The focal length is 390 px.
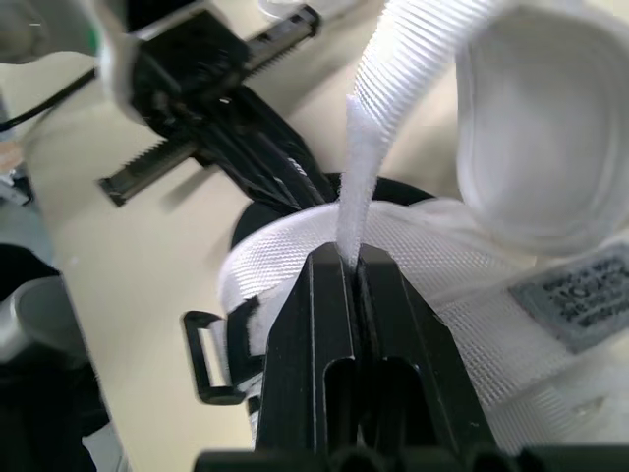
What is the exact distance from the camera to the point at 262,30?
172mm

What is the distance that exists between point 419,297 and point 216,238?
146 millimetres

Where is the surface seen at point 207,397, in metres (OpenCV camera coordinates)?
(-0.030, 0.045, 0.106)

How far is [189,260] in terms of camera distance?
201 millimetres

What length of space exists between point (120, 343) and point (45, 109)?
0.216 m

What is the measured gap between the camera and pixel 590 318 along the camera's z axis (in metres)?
0.088

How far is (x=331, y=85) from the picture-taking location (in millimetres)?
232

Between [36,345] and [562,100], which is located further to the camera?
[36,345]

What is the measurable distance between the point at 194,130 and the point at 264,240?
6.9cm

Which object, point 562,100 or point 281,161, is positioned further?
point 281,161

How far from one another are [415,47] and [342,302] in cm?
4.4

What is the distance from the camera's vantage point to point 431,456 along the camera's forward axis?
5.1cm

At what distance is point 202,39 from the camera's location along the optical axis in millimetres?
152

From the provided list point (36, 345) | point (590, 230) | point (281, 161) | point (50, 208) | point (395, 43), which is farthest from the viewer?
point (36, 345)

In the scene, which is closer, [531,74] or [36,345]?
[531,74]

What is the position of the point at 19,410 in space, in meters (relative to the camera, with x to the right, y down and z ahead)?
(-0.230, 0.135, 0.295)

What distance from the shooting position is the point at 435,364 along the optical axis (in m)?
0.061

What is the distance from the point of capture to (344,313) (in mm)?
68

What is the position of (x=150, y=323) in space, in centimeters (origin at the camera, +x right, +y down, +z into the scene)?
(-8.2, 4.3, 19.0)

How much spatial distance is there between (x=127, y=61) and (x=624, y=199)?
0.175 metres

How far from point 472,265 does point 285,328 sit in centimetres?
6.4

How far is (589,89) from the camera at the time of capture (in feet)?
0.243

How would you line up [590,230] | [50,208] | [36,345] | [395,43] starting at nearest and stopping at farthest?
[395,43] < [590,230] < [50,208] < [36,345]
